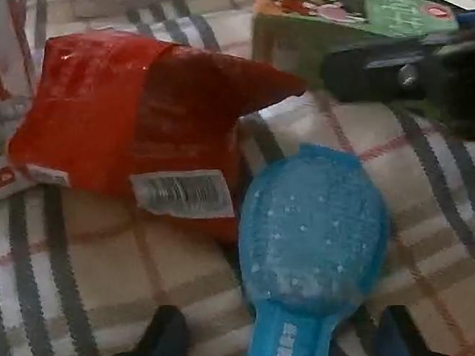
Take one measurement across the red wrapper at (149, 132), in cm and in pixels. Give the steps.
True size: about 4.4 cm
Opposite edges: (126, 201), (179, 44)
Size in the image = sqrt((179 - 126)^2 + (201 - 44)^2) = 166 px
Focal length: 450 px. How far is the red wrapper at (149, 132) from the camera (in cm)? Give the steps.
Depth = focal length * true size / size in the image = 450 * 4.4 / 166 = 11.9 cm
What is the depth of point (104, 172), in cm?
11.0
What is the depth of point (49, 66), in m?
0.117
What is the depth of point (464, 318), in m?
0.131
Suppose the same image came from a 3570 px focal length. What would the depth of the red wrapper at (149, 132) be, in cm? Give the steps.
Depth = focal length * true size / size in the image = 3570 * 4.4 / 166 = 94.6 cm
